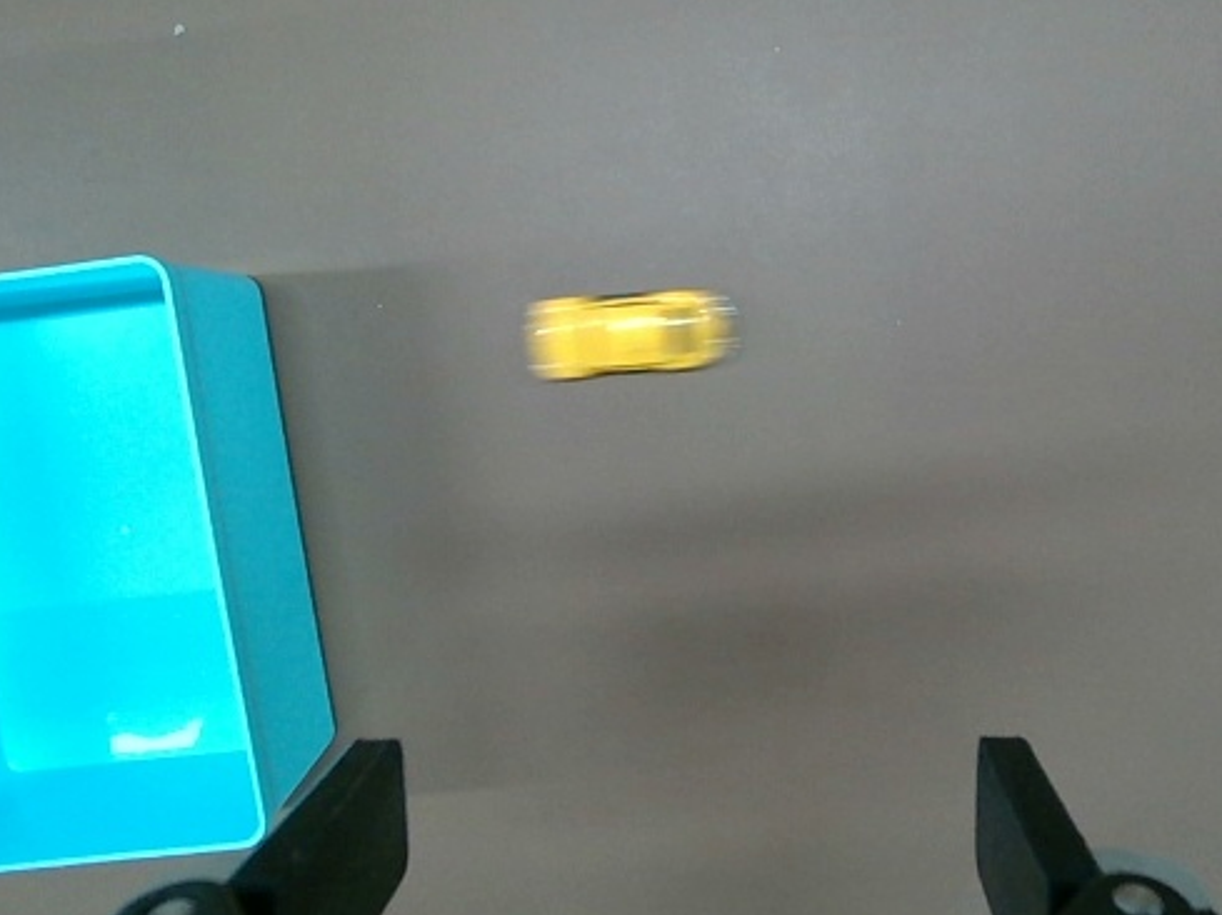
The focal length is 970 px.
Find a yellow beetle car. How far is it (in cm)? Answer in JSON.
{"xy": [665, 328], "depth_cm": 57.8}
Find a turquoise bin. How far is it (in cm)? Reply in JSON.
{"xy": [138, 701], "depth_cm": 62.1}
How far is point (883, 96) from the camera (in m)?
0.562
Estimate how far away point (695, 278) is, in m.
0.579
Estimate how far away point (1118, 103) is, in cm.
55.7
